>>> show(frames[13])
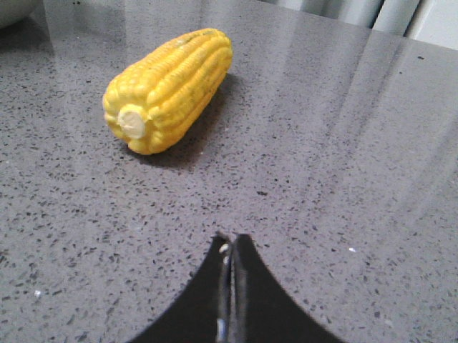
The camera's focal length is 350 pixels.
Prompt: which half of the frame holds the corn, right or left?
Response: Left

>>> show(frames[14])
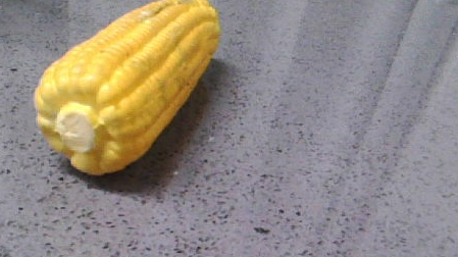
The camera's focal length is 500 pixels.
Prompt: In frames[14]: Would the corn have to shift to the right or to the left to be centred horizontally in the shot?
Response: Right

